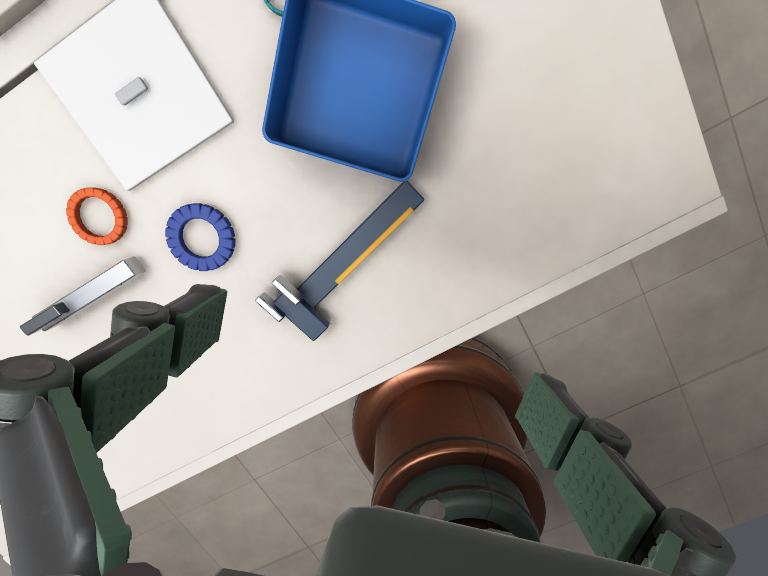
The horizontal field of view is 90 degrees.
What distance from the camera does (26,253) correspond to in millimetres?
408

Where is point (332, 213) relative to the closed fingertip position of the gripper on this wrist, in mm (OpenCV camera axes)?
(-50, -107, 221)

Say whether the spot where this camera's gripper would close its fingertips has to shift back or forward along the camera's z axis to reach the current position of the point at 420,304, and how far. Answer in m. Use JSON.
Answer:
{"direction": "forward", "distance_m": 0.247}

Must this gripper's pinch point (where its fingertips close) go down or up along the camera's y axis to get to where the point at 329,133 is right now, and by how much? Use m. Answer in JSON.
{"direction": "up", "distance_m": 0.175}

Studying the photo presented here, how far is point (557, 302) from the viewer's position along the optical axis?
116.7 centimetres

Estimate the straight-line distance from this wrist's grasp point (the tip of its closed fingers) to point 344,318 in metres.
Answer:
0.257

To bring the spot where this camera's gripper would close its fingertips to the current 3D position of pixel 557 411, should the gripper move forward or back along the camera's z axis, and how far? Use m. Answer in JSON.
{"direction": "back", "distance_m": 0.022}

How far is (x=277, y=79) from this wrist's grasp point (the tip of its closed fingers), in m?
0.258

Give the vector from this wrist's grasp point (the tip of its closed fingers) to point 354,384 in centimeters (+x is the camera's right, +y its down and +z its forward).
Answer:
(-3.2, 8.2, 27.5)

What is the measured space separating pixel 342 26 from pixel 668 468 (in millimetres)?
1672

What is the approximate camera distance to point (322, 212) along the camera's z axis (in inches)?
15.38

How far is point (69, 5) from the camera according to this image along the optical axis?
0.343m

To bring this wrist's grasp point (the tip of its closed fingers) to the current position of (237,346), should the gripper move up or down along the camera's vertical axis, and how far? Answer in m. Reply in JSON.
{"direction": "down", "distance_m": 0.037}

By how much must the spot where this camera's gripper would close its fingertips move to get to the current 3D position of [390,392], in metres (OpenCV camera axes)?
(0.020, 0.255, 0.870)

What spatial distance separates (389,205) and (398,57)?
13.0cm

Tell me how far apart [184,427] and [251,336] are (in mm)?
154

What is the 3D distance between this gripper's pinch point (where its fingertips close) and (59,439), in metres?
0.114

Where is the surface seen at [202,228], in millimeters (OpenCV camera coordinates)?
(-189, -62, 398)

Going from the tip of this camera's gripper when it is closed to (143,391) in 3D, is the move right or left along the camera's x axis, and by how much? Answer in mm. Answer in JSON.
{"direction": "left", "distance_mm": 68}

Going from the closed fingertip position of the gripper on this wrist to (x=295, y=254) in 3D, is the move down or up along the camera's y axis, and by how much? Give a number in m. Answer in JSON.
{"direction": "up", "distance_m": 0.066}
